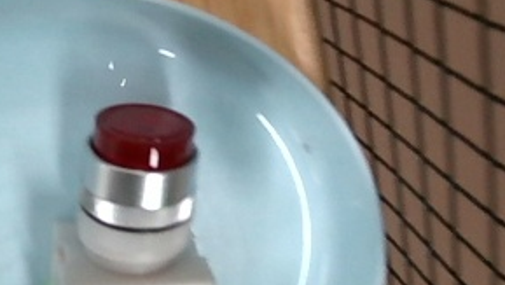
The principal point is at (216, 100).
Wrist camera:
Query: x, y, z in cm of the red button relative to the camera (x right, y down, z forward)?
Result: (-1.6, 0.9, 16.0)
